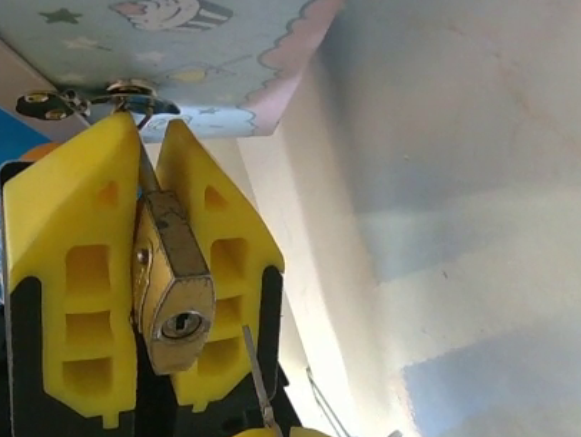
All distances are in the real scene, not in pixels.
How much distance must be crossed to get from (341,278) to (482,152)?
0.675ft

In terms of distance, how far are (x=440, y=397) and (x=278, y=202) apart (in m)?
0.306

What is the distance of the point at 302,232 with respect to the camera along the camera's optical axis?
418mm

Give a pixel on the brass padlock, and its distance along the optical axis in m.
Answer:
(172, 287), 0.101 m

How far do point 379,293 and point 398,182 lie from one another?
0.081 meters

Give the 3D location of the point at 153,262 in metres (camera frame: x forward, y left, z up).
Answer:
(0.107, 0.026, -0.009)

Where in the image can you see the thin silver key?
[259,380]

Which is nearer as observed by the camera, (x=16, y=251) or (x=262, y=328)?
(x=16, y=251)

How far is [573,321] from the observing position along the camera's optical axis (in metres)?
0.110

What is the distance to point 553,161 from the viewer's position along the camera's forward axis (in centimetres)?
10.2

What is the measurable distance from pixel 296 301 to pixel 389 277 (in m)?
0.404

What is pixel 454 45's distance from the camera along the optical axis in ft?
0.405

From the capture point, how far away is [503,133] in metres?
0.115

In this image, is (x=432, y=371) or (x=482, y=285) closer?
(x=482, y=285)

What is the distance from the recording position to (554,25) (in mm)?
91

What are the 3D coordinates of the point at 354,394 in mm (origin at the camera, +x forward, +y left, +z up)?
(424, -49, -135)

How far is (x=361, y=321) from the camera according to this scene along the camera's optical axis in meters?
0.308

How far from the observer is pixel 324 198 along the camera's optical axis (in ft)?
1.000

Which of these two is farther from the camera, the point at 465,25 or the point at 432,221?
the point at 432,221
